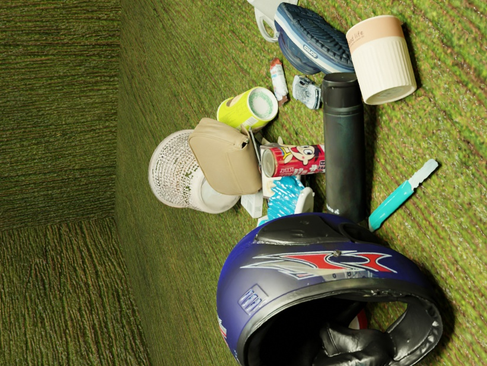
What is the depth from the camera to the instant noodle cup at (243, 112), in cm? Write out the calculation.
Opposite edges: (217, 120), (275, 96)
Real size across the line of sight ≈ 14.1 cm
Size in pixels = √((275 − 217)² + (120 − 96)²) = 63 px
Focal length ≈ 540 px
Distance from the camera = focal length × real size ÷ size in pixels = 540 × 14.1 ÷ 63 = 120.9 cm
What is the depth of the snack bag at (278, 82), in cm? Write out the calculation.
Opposite edges: (274, 58), (283, 104)
Real size across the line of sight ≈ 10.2 cm
Size in pixels = √((283 − 274)² + (104 − 58)²) = 47 px
Distance from the camera = focal length × real size ÷ size in pixels = 540 × 10.2 ÷ 47 = 117.2 cm
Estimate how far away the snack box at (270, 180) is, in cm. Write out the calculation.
Opposite edges: (263, 138), (265, 198)
Real size across the line of sight ≈ 12.1 cm
Size in pixels = √((265 − 263)² + (198 − 138)²) = 60 px
Distance from the camera = focal length × real size ÷ size in pixels = 540 × 12.1 ÷ 60 = 108.9 cm
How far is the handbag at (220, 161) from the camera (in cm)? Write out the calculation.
Opposite edges: (206, 117), (243, 194)
Real size across the line of sight ≈ 19.2 cm
Size in pixels = √((243 − 206)² + (194 − 117)²) = 85 px
Distance from the camera = focal length × real size ÷ size in pixels = 540 × 19.2 ÷ 85 = 122.0 cm
